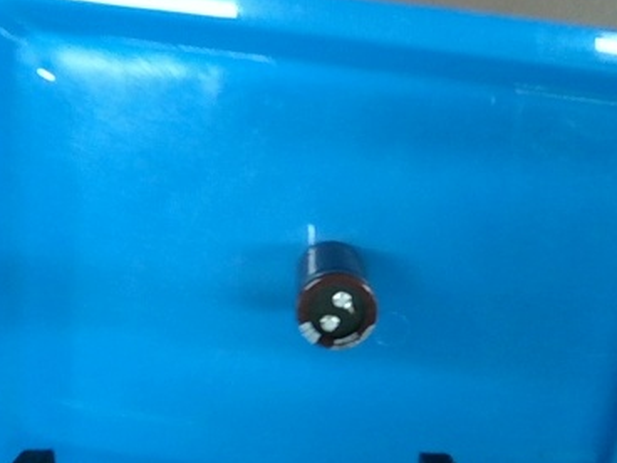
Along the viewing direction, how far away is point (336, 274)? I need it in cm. Seen from the camera, point (336, 274) lies at a depth of 23.6 cm.
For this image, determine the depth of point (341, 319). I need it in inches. Point (341, 319) is at a depth of 9.4 in.
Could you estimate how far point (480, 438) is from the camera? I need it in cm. Along the camera's viewing axis, point (480, 438) is 30.6 cm out.
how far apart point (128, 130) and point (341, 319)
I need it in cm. The 3D distance between point (128, 130) and point (341, 319) comes to 11.8 cm.
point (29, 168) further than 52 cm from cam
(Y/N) N
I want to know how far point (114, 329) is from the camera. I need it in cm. Point (114, 329) lies at roughly 29.0 cm from the camera.
